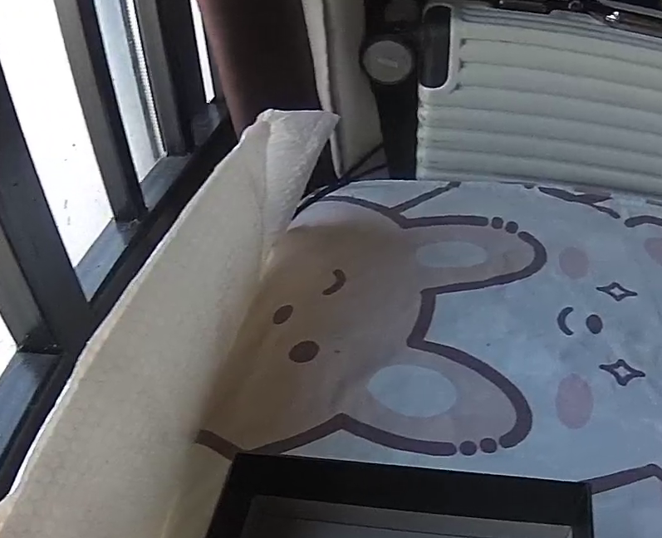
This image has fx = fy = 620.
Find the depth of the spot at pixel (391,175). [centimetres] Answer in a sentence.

The range from the camera to the spot at pixel (391,175) is 70.7 cm.

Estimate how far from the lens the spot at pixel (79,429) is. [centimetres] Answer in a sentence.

The spot at pixel (79,429) lies at roughly 26.0 cm from the camera.

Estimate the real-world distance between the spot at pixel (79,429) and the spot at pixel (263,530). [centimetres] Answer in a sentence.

A string stretched from the spot at pixel (79,429) to the spot at pixel (263,530) would measure 13.1 cm.

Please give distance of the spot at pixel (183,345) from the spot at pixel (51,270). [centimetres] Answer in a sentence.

In the real scene, the spot at pixel (183,345) and the spot at pixel (51,270) are separated by 12.1 cm, point to point.

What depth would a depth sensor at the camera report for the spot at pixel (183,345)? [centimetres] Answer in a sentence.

The spot at pixel (183,345) appears at a camera distance of 34.8 cm.

